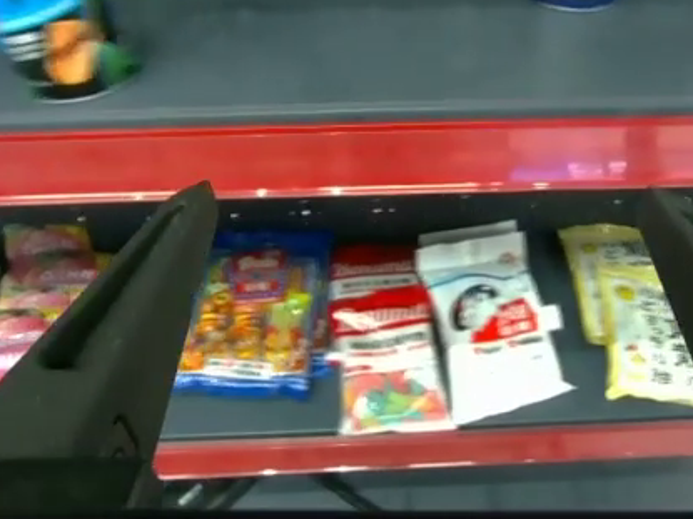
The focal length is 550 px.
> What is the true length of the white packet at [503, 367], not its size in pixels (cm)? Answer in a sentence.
Measured along its longest side, the white packet at [503, 367] is about 20.5cm.
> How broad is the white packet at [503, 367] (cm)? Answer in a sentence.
In reality, the white packet at [503, 367] is 12.3cm wide.
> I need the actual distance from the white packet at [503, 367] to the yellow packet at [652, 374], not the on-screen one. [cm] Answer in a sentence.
The real-world distance between the white packet at [503, 367] and the yellow packet at [652, 374] is approximately 16.9cm.
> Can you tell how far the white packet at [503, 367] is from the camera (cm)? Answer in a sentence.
The z-distance from the camera to the white packet at [503, 367] is 62.1cm.
